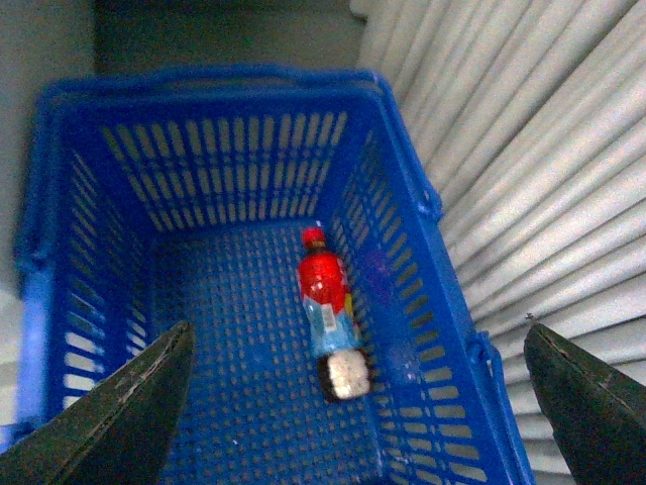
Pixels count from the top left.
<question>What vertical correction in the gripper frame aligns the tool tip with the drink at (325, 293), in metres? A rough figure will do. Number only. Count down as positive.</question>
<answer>0.25</answer>
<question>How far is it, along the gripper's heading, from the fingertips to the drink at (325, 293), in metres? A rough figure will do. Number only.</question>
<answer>0.35</answer>
